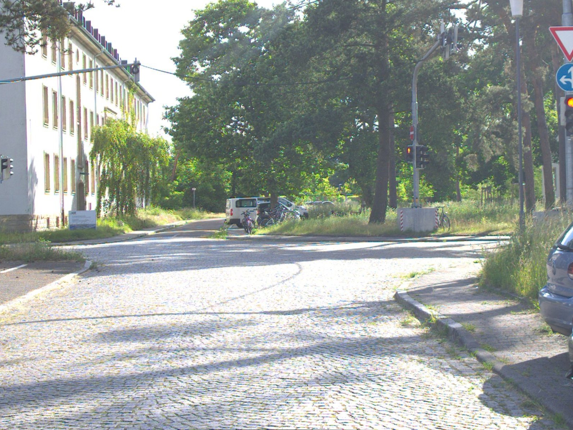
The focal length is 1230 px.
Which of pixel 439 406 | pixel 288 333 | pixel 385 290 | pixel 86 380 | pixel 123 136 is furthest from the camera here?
pixel 123 136

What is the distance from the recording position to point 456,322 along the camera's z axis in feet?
47.6

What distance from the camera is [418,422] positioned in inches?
342

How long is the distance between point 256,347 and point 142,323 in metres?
3.20

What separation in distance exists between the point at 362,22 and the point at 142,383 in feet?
142

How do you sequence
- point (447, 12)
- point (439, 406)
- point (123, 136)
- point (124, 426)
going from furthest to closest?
point (123, 136) > point (447, 12) > point (439, 406) > point (124, 426)

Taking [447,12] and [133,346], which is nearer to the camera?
[133,346]

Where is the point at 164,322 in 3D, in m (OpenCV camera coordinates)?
(-1.56, 1.37, 15.77)

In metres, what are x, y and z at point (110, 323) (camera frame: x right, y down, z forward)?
(-2.29, 1.40, 15.95)

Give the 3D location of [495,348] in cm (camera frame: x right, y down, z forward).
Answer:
(215, 136, 1267)

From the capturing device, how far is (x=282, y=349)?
12.8m

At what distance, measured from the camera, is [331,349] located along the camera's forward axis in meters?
12.8

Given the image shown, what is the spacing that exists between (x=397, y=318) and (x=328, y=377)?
19.2ft

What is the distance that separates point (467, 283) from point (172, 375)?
11051mm

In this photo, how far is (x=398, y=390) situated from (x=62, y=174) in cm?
5638

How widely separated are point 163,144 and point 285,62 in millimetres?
14843

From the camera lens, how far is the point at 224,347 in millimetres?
13047

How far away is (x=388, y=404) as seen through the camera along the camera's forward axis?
30.9 ft

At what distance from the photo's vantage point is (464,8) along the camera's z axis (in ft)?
156

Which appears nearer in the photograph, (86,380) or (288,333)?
(86,380)

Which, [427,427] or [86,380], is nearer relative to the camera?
[427,427]

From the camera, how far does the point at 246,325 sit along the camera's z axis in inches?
599

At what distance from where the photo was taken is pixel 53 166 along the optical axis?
6229cm
